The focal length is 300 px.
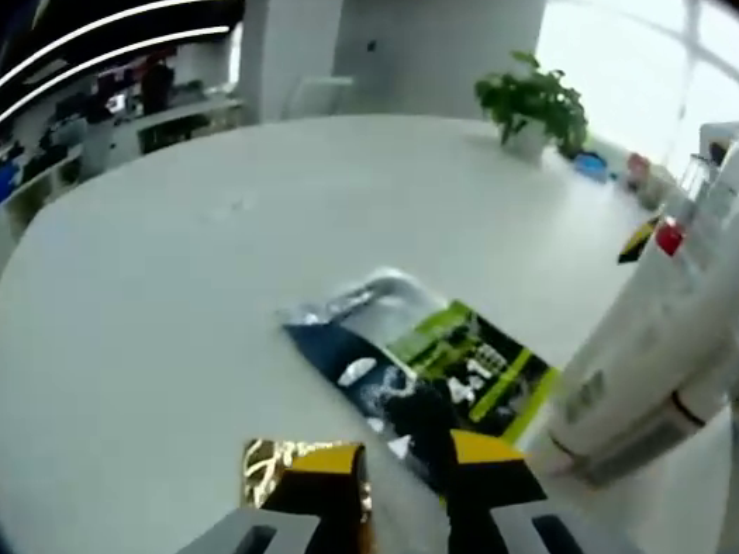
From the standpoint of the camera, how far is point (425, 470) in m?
0.121

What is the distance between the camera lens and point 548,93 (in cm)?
62.3

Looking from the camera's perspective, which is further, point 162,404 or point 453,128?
point 453,128

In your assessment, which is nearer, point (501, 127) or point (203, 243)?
point (203, 243)

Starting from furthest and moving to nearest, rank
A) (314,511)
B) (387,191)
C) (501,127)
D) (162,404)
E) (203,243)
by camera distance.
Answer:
(501,127)
(387,191)
(203,243)
(162,404)
(314,511)

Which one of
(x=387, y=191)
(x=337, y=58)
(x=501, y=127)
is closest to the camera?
(x=387, y=191)

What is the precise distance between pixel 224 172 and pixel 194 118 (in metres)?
2.744

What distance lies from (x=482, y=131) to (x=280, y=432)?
1225 millimetres

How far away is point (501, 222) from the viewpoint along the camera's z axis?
353 millimetres

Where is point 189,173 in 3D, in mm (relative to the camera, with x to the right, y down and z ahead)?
(-325, -188, 445)

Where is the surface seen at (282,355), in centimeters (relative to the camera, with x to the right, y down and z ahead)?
(-5.5, 4.7, 17.6)

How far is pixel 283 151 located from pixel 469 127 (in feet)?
2.909

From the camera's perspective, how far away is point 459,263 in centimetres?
26.9

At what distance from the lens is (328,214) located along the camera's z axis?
0.325 m

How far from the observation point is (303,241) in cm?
27.8

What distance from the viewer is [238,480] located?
0.367ft

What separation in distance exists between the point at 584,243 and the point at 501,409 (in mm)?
327

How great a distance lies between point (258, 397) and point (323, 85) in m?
1.121

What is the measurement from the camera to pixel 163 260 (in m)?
0.244

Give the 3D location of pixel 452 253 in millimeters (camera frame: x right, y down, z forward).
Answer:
(79, -23, 280)

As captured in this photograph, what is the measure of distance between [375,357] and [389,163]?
40.6 centimetres

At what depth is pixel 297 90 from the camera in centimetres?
85.0

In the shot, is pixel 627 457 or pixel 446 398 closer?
pixel 627 457
